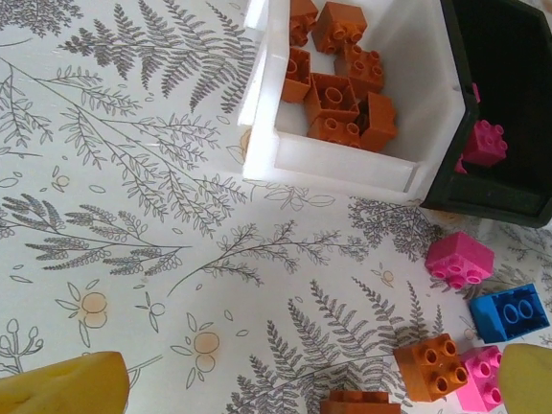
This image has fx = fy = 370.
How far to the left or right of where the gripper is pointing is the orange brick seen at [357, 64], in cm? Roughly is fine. For the orange brick seen at [357, 64]: 4 cm to the right.
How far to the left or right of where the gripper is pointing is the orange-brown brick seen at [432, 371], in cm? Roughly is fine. For the orange-brown brick seen at [432, 371]: 7 cm to the right.
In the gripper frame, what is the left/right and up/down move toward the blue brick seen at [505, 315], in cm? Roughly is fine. To center the blue brick seen at [505, 315] on the tool axis, the gripper moves 13 cm to the right and 9 cm down.
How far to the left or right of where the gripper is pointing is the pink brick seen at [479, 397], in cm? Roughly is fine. For the pink brick seen at [479, 397]: 10 cm to the right.
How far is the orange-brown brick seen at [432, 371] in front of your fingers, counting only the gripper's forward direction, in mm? Something like 90 mm.
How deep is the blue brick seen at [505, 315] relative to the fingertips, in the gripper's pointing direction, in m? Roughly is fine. Still 0.13 m.
